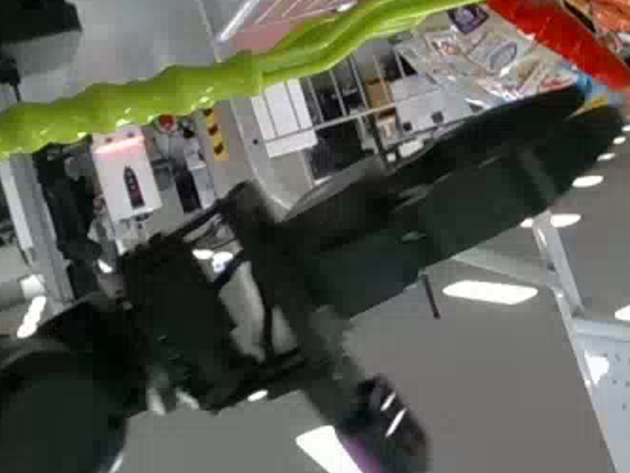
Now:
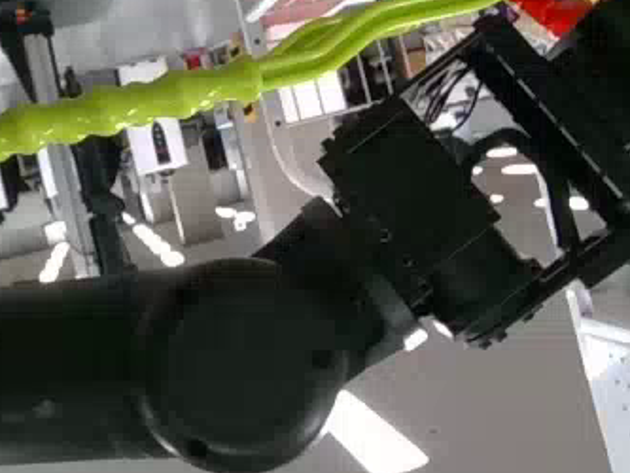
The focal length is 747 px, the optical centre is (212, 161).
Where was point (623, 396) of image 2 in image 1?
[621, 395]
